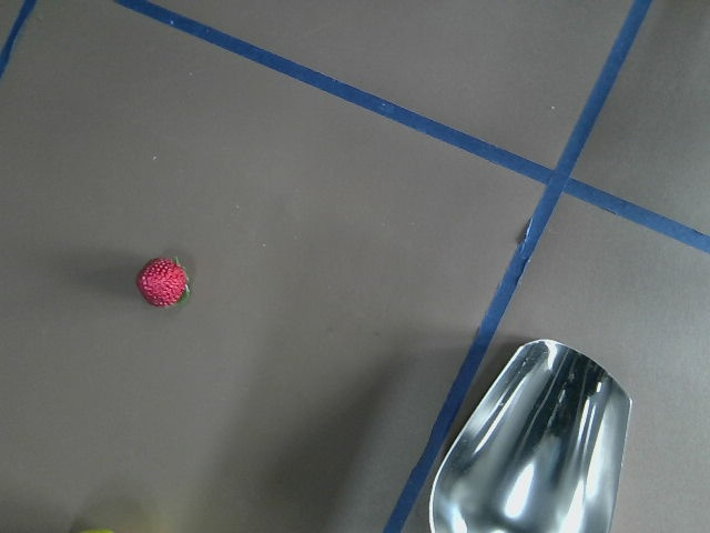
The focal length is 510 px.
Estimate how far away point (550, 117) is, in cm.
32.4
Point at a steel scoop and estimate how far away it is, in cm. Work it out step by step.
Location: (530, 465)
Edges: (462, 431), (621, 457)
Span in the image = sqrt((621 - 462)^2 + (457 - 431)^2) = 161 px
Real span: about 9.3 cm
Distance = focal length * real span / span in the image = 510 * 9.3 / 161 = 29.5 cm
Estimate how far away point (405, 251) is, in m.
0.333
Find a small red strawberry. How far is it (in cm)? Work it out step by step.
Location: (161, 280)
Edges: (153, 258), (172, 305)
Span in the image = sqrt((172 - 153)^2 + (305 - 258)^2) = 51 px
Real span: about 3.3 cm
Distance = focal length * real span / span in the image = 510 * 3.3 / 51 = 33.0 cm
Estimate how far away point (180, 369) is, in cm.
35.2
